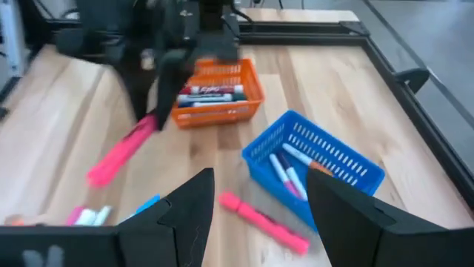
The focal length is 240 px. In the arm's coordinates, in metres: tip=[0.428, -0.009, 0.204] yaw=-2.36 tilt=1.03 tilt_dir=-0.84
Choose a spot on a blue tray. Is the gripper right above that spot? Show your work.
Blue tray: at (293, 130)
Going straight down, the gripper lands at: (230, 266)
Offset right in the image ~ 0.090 m
Offset up in the image ~ 0.179 m
Image right, in the arm's axes = (cos(yaw), sin(yaw)) = (cos(-2.36), sin(-2.36)) = (-0.710, -0.704)
Image up, in the arm's axes = (-sin(yaw), cos(yaw)) = (0.704, -0.710)
Move = offset right * image right + offset up * image up = 0.090 * (-0.710, -0.704) + 0.179 * (0.704, -0.710) = (0.062, -0.190) m
Goal = tip + move = (0.428, -0.009) + (0.062, -0.190) = (0.490, -0.199) m
Distance to move = sqrt(0.062**2 + (-0.190)**2) = 0.200 m
Lined up (within 0.02 m)? 0.200 >= 0.02, so no
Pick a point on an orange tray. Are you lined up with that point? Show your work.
Orange tray: at (212, 74)
Going straight down, the gripper lands at: (230, 266)
Offset right in the image ~ -0.041 m
Offset up in the image ~ 0.297 m
Image right, in the arm's axes = (cos(yaw), sin(yaw)) = (cos(-2.36), sin(-2.36)) = (-0.710, -0.704)
Image up, in the arm's axes = (-sin(yaw), cos(yaw)) = (0.704, -0.710)
Move = offset right * image right + offset up * image up = -0.041 * (-0.710, -0.704) + 0.297 * (0.704, -0.710) = (0.238, -0.182) m
Goal = tip + move = (0.428, -0.009) + (0.238, -0.182) = (0.666, -0.191) m
Distance to move = sqrt(0.238**2 + (-0.182)**2) = 0.300 m
Lined up (within 0.02 m)? 0.300 >= 0.02, so no
